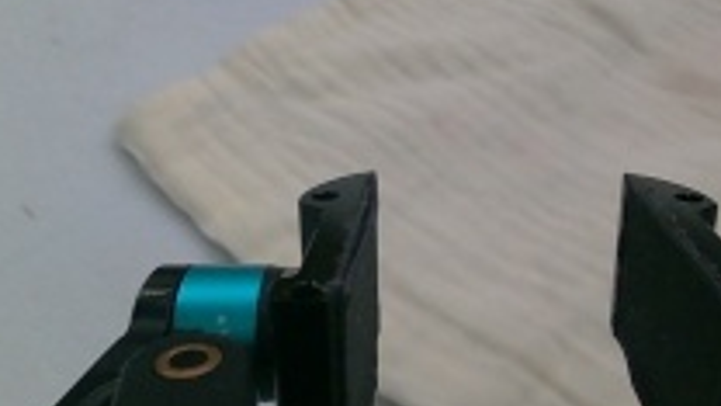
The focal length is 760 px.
> Which is further off, point (129, 60) or point (403, 320)?
point (129, 60)
> Determine whether point (441, 303) is located at a distance greater than 40 centimeters from the camera.
no
> Which is closer to where the photo was taken from, point (272, 244) or point (74, 29)?
point (272, 244)
> What depth would a depth sensor at the camera report for point (636, 144) in centimetres?
21.4 centimeters
